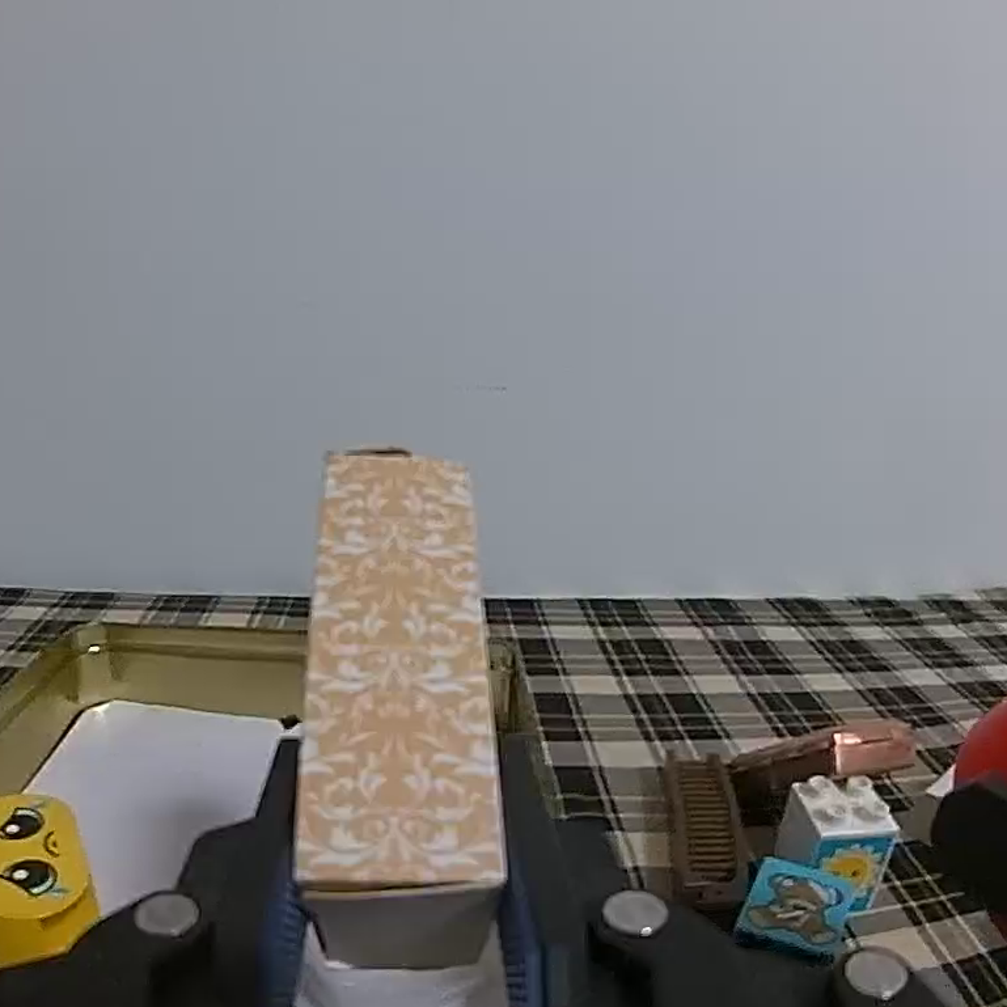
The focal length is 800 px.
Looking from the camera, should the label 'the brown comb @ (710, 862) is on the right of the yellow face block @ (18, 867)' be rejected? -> no
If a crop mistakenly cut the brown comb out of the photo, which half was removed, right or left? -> right
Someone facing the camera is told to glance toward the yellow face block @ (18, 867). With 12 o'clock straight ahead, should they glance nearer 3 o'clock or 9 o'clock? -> 3 o'clock
